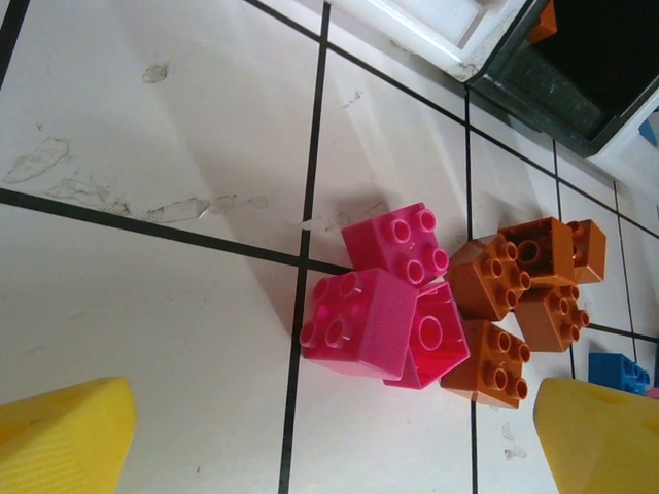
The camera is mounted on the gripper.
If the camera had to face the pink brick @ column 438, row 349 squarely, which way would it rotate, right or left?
right
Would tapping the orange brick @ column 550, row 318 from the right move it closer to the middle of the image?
yes
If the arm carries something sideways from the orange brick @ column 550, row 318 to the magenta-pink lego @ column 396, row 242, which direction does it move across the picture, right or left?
left
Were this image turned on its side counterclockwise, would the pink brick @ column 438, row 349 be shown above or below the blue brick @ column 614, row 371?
below
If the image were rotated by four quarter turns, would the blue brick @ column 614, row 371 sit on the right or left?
right
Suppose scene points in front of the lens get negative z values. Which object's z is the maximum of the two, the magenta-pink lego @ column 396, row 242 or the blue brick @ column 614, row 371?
the magenta-pink lego
